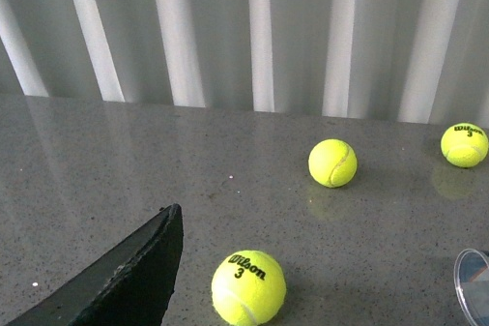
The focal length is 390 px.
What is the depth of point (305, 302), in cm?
38.4
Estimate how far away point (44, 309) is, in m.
0.064
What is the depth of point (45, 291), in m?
0.377
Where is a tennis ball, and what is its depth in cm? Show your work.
Location: (247, 281)
Edges: (212, 289), (285, 289)
Span in the image = 285 − 212 = 73 px
Actual span ≈ 6.5 cm
Distance = focal length × actual span / span in the image = 390 × 6.5 / 73 = 34.7 cm
